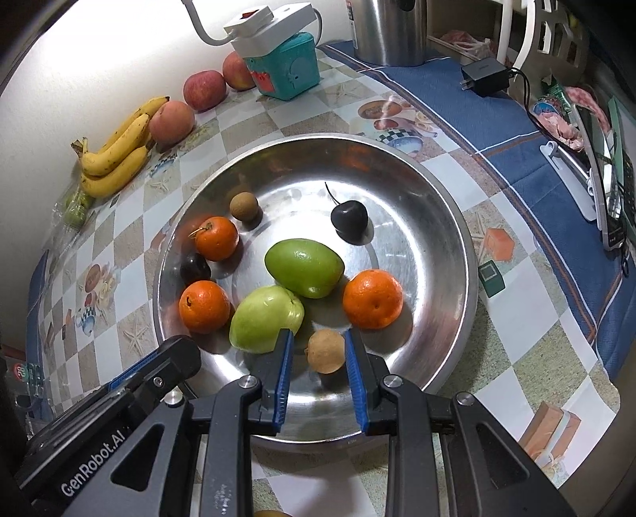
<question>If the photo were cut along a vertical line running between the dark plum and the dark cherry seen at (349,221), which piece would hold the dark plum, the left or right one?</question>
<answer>left</answer>
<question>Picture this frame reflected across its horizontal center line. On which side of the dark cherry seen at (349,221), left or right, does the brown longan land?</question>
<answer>left</answer>
